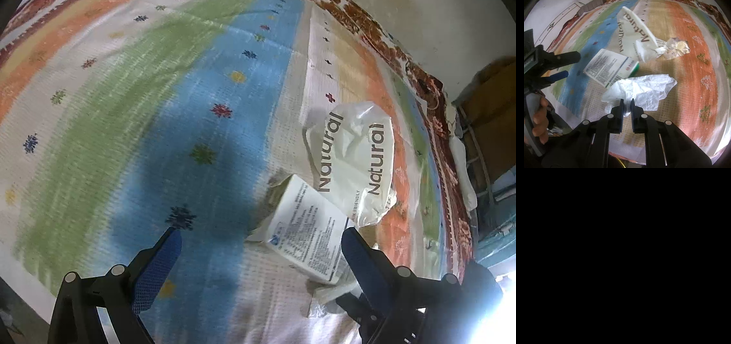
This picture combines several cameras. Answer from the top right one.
Where along the depth axis is the point at (576, 105), counting from the camera? Tell me briefly. Estimated at 165 millimetres.
How long would a straight line from the crumpled white paper at (643, 89) to the point at (569, 100) be? Tell me briefly. They're about 201 millimetres apart.
Please report the distance between the lens and the crumpled white paper at (643, 89). Tell me briefly. Approximately 119 millimetres.
Is the bag at (634, 32) nearer to the point the photo was taken from than the point at (619, 89)? Write 1 for yes and 0 for no. 0
I'd like the distance from the camera to the point at (690, 108). Tell me briefly. 104 millimetres, roughly.
Pick the farther one: the carton at (608, 67) or the point at (622, 84). Tell me briefly. The carton at (608, 67) is the more distant one.
